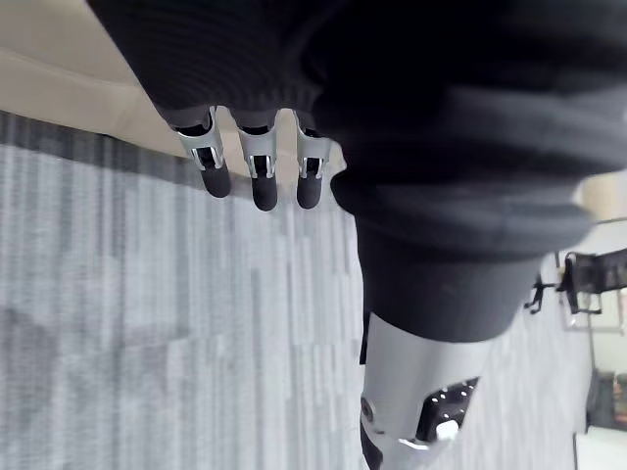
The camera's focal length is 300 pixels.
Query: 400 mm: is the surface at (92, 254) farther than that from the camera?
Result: Yes
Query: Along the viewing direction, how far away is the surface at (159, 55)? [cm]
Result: 6.6
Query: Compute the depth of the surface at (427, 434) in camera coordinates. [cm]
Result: 7.1
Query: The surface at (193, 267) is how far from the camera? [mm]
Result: 654
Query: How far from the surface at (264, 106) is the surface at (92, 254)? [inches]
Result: 23.8
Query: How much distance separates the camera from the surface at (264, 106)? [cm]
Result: 8.0
